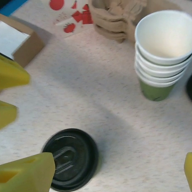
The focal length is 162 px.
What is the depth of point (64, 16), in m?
0.430
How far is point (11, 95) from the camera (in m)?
0.425
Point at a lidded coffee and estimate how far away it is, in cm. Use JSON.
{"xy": [70, 159], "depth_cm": 22.3}
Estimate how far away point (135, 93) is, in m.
0.386
